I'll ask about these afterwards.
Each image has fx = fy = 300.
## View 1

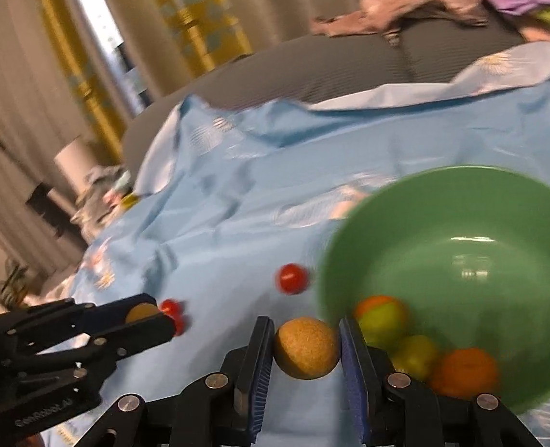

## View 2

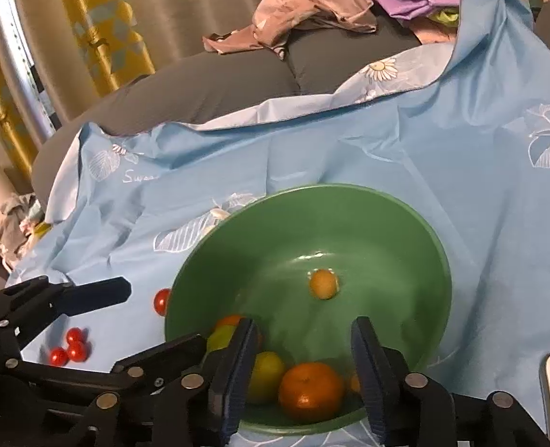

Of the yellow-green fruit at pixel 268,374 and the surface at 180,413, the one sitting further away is the yellow-green fruit at pixel 268,374.
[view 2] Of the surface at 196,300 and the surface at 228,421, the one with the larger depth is the surface at 196,300.
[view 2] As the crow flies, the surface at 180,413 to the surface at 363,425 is 16.7 centimeters.
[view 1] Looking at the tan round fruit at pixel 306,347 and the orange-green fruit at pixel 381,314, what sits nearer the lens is the tan round fruit.
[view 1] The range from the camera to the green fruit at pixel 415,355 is 16.4 centimeters.
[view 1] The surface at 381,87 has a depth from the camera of 50.0 centimeters.
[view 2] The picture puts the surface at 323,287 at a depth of 25.5 centimeters.
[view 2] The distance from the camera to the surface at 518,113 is 36.5 centimeters.
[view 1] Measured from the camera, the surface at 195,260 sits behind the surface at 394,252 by 16.2 centimeters.
